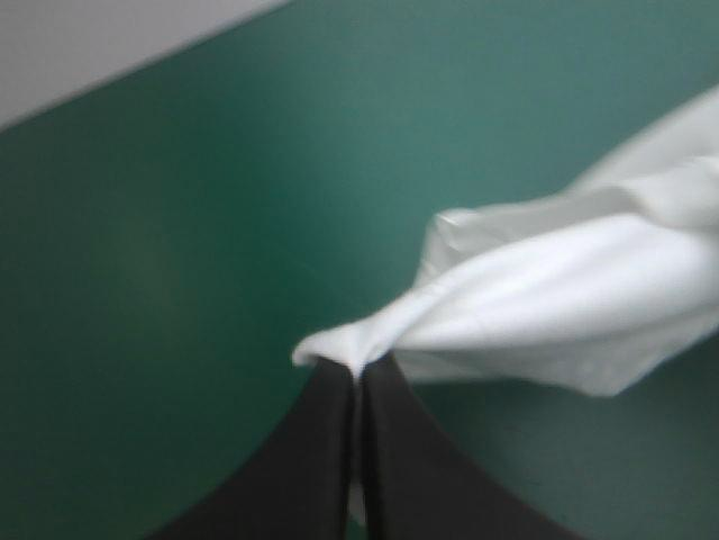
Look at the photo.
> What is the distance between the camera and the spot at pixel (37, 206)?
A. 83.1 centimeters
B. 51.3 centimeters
B
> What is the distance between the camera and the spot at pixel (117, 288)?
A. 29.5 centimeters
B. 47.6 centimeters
B
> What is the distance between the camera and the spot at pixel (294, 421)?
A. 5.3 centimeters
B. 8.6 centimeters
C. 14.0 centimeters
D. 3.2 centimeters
B
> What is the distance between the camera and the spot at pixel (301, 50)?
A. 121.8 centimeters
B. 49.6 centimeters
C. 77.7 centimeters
B
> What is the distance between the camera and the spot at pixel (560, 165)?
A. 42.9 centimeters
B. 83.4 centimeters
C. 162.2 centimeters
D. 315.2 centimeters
A
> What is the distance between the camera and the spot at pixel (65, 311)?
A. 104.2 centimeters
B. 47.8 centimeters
B
